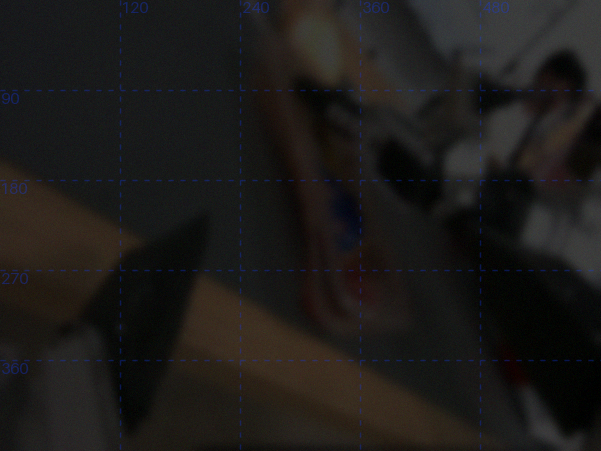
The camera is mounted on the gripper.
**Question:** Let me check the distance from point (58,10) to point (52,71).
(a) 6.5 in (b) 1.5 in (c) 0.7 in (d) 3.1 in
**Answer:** b

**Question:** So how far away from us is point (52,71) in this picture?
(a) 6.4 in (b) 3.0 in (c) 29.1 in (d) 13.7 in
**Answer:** a

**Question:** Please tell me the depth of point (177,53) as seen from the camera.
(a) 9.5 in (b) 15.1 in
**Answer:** a

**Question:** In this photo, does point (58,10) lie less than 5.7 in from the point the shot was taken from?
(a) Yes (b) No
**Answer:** b

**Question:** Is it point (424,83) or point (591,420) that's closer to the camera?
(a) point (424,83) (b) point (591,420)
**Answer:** b

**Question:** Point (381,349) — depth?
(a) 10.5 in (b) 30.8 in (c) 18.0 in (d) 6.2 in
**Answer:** a

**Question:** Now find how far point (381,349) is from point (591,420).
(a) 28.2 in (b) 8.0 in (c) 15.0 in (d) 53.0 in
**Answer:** b

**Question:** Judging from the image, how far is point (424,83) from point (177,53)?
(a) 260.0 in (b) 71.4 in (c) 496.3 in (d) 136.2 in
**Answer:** d

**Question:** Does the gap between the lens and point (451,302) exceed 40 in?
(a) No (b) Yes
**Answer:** a

